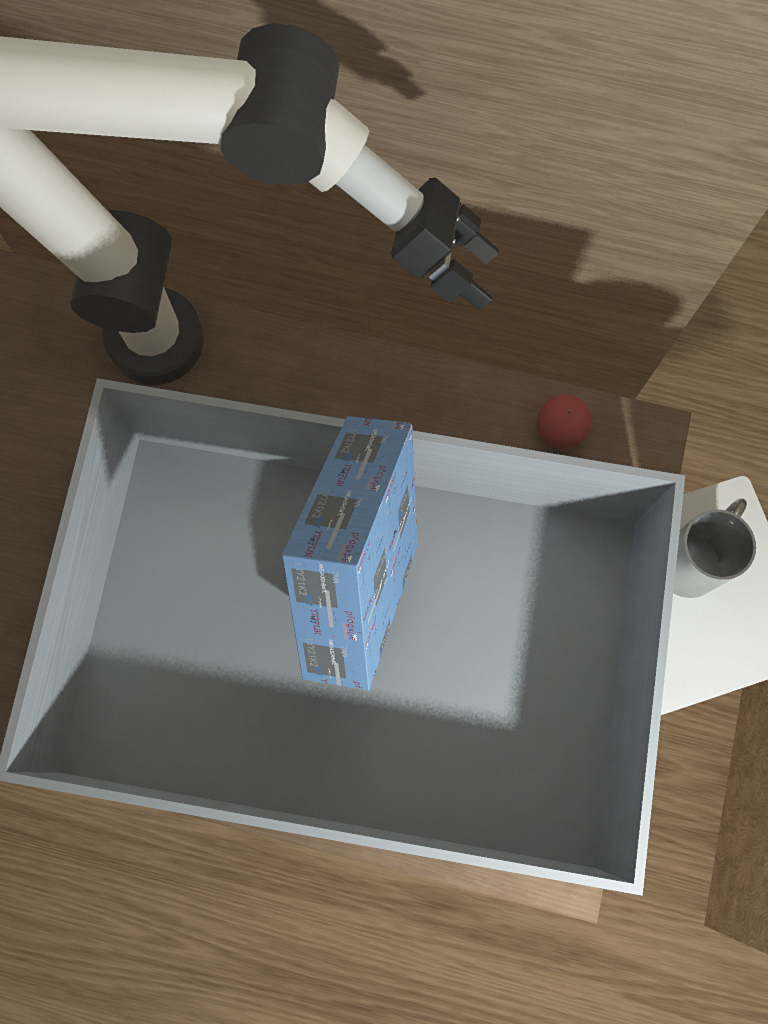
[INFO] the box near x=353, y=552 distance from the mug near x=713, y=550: 21 in
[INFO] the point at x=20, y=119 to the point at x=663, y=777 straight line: 56 in
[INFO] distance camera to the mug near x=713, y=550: 46 in
